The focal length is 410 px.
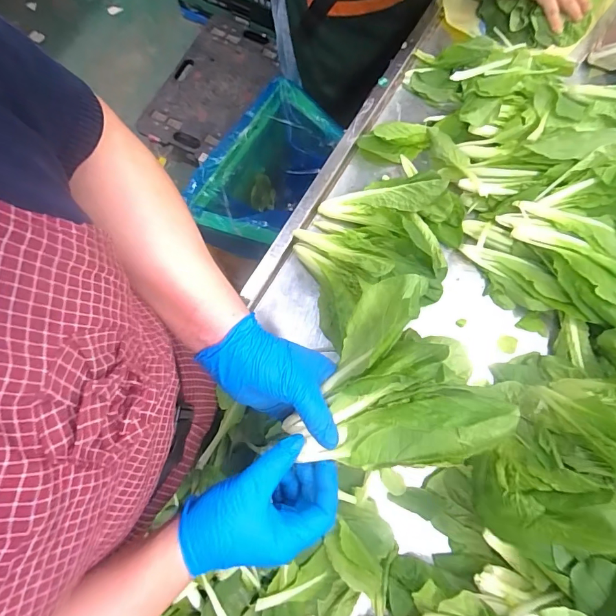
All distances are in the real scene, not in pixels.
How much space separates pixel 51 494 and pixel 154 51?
196.6 cm

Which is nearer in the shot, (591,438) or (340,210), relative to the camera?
(591,438)

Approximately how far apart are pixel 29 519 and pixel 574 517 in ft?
1.454

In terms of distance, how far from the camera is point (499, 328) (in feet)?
1.833

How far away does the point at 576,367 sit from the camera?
0.504 m

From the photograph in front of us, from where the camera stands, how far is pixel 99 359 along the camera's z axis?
0.221m

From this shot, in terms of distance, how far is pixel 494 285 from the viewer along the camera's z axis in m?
0.566

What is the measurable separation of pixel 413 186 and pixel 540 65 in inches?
11.20

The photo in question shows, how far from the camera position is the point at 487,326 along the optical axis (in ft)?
1.836

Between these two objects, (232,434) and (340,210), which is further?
(340,210)

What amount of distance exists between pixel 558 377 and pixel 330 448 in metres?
0.336

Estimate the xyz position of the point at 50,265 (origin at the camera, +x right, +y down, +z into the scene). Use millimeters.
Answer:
(-123, -20, 196)

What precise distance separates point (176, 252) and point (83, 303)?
13.4 centimetres

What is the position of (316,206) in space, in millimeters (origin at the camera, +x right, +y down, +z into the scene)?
(13, -148, 598)

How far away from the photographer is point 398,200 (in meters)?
0.571

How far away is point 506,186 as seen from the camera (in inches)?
21.52

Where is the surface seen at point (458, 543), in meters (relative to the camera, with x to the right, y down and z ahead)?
(0.178, 0.279, 0.486)

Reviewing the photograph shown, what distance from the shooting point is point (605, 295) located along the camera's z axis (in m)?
0.478

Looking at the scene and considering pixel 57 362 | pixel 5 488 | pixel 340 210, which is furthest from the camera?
pixel 340 210

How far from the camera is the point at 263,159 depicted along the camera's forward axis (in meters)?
0.947

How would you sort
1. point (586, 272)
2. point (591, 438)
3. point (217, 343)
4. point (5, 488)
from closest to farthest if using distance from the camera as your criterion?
point (5, 488) < point (217, 343) < point (591, 438) < point (586, 272)

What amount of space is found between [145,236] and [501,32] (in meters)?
0.675

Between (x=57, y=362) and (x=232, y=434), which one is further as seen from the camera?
(x=232, y=434)
